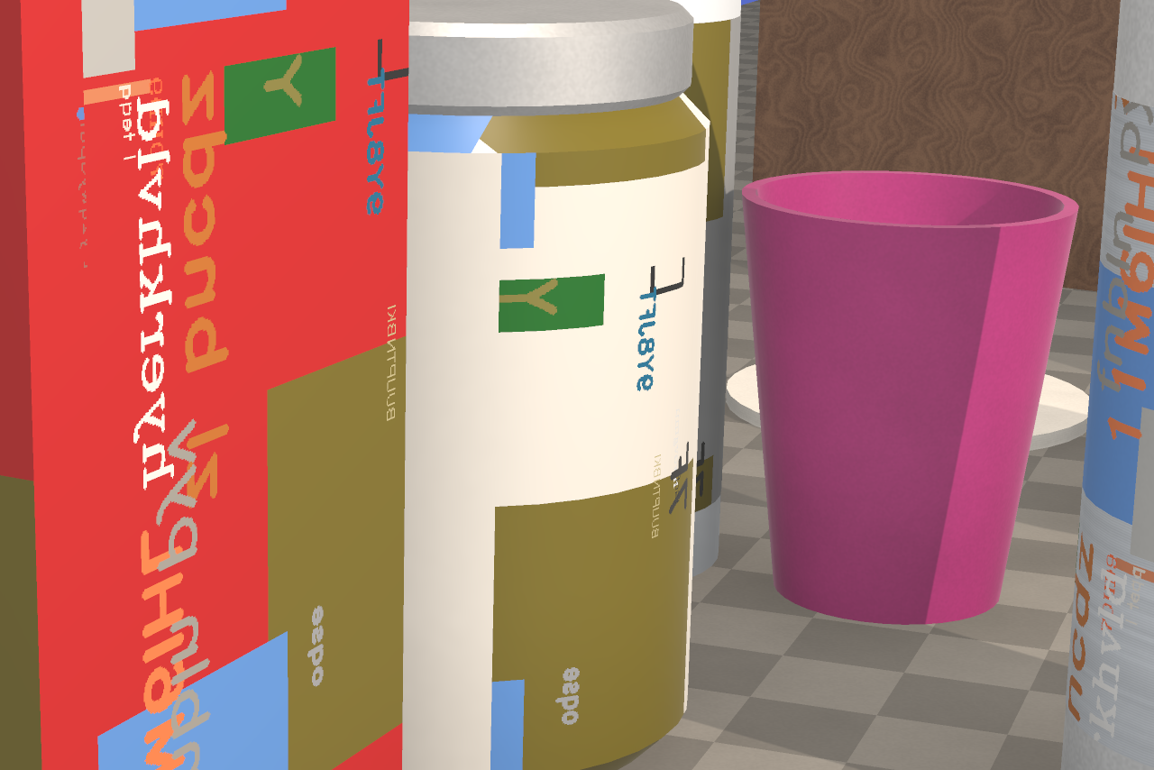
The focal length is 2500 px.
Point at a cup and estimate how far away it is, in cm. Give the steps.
Location: (899, 380)
Edges: (758, 390), (1038, 405)
Size in pixels = sqrt((1038 - 758)^2 + (405 - 390)^2) = 280 px
Real size ≈ 5.9 cm
Depth = focal length * real size / size in pixels = 2500 * 5.9 / 280 = 52.7 cm
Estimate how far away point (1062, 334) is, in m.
0.80
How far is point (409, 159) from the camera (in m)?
0.40
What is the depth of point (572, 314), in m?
0.41
